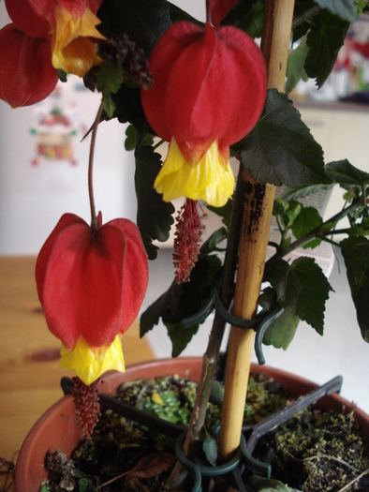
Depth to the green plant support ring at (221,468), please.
33 centimeters
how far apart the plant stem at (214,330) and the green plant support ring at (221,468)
6 centimeters
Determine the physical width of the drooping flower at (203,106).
3 centimeters
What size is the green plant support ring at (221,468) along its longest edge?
4 centimeters
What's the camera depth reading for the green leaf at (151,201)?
27 centimeters
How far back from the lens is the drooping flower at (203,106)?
22 centimeters
